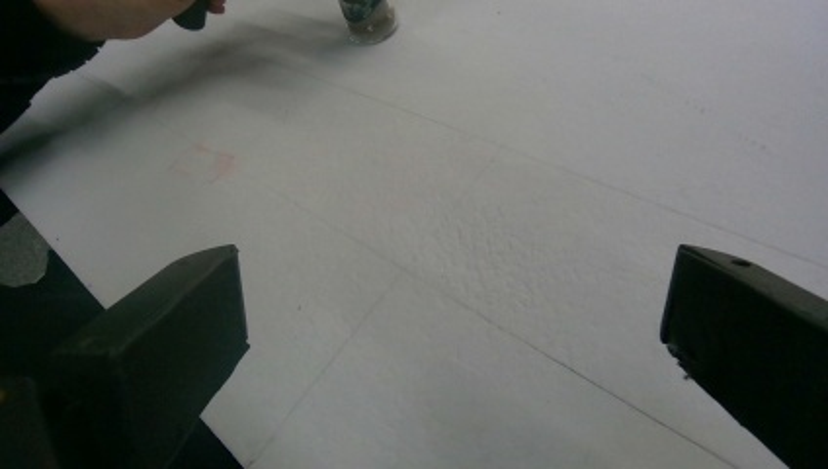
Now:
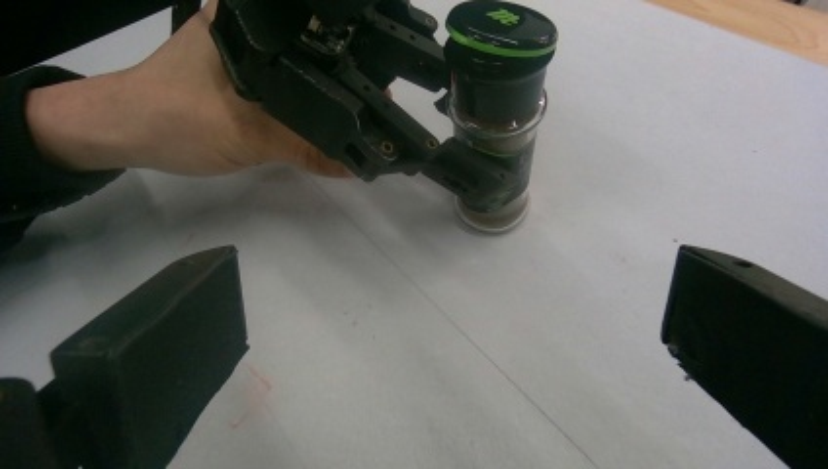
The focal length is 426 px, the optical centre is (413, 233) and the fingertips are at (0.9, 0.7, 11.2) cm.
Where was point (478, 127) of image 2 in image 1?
out of view
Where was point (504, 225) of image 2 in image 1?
[383, 32]
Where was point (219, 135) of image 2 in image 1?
out of view
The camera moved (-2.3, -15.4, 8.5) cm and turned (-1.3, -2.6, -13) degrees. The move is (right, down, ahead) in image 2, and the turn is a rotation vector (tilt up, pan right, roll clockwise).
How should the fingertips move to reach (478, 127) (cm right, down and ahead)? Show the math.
In image 1: out of view, so can't triangulate
Depth by eye ≈ 17.1 cm
Right of the camera = (x − centre x) × depth ÷ focal length = (478 − 413) × 17.1 ÷ 426 = 2.6 cm
Down from the camera = (y − centre y) × depth ÷ focal length = (127 − 233) × 17.1 ÷ 426 = -4.3 cm
From the fingertips = (right, down, depth) − fingertips = (2.6, -4.3, 17.1) − (0.9, 0.7, 11.2) = (1.7, -5.0, 5.9) cm
If I closed now, would that point be between the fingertips? no
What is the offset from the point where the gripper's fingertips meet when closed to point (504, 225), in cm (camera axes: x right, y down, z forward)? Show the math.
In image 1: (383, 32)
Lens distortion: small
With the camera's turn undone = (383, 32) rotated by (1.3, 2.6, 13) degrees = (450, 21)
Disparity in y = 21 − 225 = -204 px
Pixels from centre = 21 − 233 = -212 px
Depth = (focal length × move down − pixels from centre × move ahead) ÷ disparity = (426 × (-15.4) − (-212) × 8.5) ÷ (-204) = (-6560.4 − (-1802)) ÷ (-204) = -4758.4 ÷ (-204) = 23.3 cm
Right of the camera = (x − centre x) × depth ÷ focal length = (504 − 413) × 23.3 ÷ 426 = 5.0 cm
Down from the camera = (y − centre y) × depth ÷ focal length = (225 − 233) × 23.3 ÷ 426 = -0.4 cm
From the fingertips = (right, down, depth) − fingertips = (5.0, -0.4, 23.3) − (0.9, 0.7, 11.2) = (4.1, -1.1, 12.1) cm
If I closed now, would that point be between the fingertips? no
